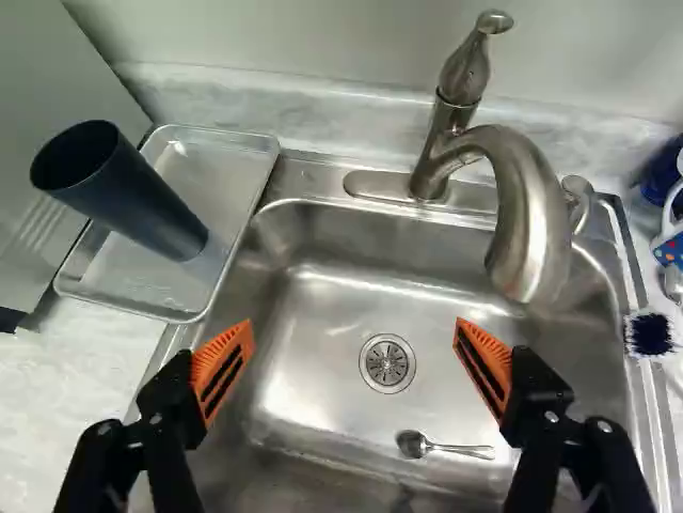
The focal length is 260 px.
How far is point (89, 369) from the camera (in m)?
0.315
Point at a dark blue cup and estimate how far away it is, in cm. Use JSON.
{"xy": [133, 192], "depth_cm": 25.5}
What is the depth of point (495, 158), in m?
0.181
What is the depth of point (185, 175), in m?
0.438
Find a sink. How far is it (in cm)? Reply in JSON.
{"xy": [320, 304], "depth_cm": 55.2}
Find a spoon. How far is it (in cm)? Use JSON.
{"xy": [443, 446], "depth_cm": 45.2}
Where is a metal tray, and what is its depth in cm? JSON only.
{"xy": [208, 149], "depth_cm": 45.9}
